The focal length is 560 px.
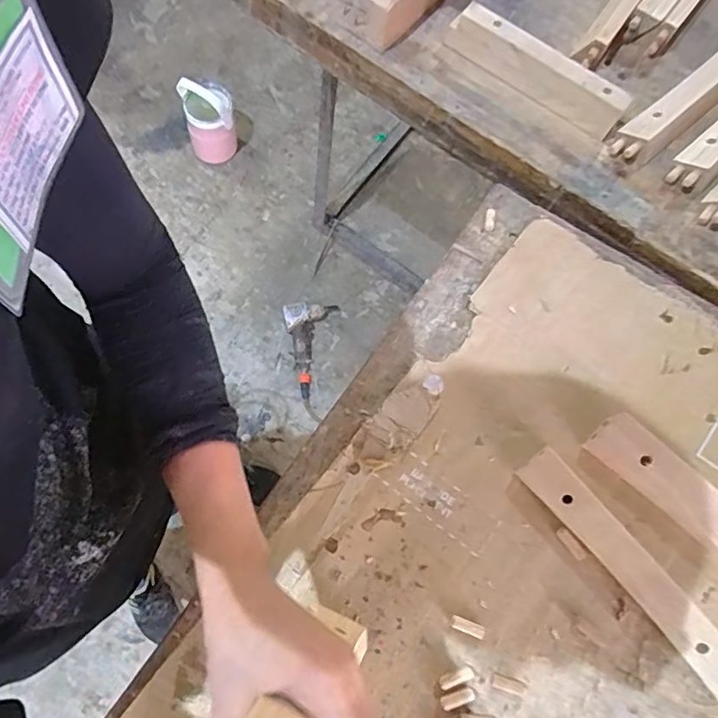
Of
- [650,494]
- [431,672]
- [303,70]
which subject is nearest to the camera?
[431,672]

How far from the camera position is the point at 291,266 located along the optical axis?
4.765 feet

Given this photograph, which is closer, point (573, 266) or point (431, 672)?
point (431, 672)

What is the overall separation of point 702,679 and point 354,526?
31.8 centimetres

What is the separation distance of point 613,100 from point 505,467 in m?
0.43

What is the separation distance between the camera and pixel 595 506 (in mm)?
520

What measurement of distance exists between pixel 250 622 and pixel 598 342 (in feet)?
1.50

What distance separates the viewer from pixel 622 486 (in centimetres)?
56.0

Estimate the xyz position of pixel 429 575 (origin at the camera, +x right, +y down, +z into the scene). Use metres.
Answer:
(0.062, 0.200, 0.514)

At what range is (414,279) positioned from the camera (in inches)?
56.97

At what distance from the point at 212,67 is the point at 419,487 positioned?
1607mm

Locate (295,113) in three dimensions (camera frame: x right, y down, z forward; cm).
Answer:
(-18.9, -69.1, 159.1)

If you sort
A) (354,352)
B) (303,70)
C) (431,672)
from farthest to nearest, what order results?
(303,70), (354,352), (431,672)

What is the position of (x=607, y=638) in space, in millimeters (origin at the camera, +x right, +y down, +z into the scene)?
(218, 251, 516)

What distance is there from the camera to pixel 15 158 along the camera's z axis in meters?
0.19

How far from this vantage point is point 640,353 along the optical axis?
606 mm

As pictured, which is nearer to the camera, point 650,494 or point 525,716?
point 525,716

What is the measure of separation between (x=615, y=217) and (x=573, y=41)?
23.4 centimetres

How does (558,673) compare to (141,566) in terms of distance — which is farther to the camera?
(558,673)

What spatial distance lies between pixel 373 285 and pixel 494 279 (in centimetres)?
85.0

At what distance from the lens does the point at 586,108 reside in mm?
681

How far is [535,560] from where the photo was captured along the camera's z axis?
53.0cm

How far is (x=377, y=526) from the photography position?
52.1 cm
